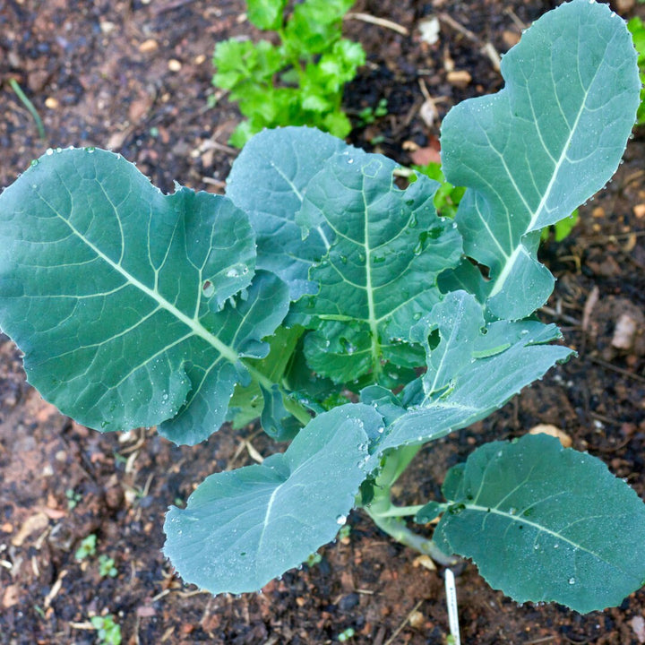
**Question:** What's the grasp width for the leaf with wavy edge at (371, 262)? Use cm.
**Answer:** 8.1

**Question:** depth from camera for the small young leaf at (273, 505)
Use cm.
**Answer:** 44.7

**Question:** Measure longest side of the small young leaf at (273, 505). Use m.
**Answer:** 0.106

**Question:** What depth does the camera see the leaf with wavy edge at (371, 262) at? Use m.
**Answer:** 0.513

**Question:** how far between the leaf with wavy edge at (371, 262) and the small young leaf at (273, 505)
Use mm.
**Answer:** 135

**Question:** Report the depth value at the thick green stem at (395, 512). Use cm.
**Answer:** 56.7

